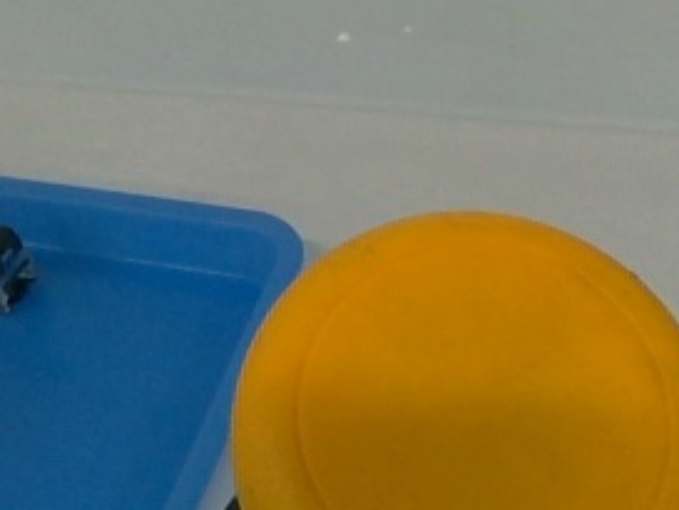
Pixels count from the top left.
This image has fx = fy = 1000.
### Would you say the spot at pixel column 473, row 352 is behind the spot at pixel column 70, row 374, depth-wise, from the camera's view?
no

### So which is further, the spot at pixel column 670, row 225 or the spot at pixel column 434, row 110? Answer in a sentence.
That would be the spot at pixel column 434, row 110.

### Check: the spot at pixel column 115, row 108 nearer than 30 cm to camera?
no

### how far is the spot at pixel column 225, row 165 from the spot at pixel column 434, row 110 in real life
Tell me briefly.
13.8 cm or so.

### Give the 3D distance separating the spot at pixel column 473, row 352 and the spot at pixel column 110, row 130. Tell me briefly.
59.4 cm or so.

